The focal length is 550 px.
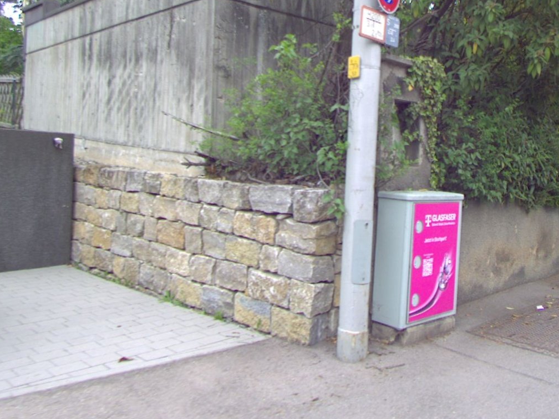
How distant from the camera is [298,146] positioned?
15.7 ft

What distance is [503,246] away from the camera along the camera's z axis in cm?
566

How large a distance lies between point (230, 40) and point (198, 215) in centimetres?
186

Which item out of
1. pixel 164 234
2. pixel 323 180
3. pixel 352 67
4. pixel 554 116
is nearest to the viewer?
pixel 352 67

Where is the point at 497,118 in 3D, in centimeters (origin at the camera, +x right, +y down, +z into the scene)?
(213, -85, 521)

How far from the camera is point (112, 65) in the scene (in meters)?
7.29

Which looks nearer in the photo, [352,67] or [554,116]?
[352,67]

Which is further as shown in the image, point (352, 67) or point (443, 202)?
point (443, 202)

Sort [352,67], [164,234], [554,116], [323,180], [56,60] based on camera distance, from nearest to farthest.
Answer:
[352,67]
[323,180]
[164,234]
[554,116]
[56,60]

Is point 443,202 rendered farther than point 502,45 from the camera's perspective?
No

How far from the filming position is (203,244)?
5.18 metres

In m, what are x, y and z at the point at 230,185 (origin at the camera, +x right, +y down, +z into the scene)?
(-0.42, -0.20, 4.85)

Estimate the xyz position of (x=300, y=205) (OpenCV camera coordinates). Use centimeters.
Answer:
(17, -3, 416)

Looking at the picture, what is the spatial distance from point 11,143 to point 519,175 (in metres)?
5.73

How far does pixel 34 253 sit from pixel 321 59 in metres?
4.61

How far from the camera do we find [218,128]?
17.1 ft

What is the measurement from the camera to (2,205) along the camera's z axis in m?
6.65

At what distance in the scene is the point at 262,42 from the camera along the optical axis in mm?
5999

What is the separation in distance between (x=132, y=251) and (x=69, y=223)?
1479 millimetres

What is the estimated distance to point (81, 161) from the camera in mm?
7263

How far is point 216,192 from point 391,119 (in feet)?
5.51

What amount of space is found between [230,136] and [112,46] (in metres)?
3.07

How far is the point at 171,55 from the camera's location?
6.19 m
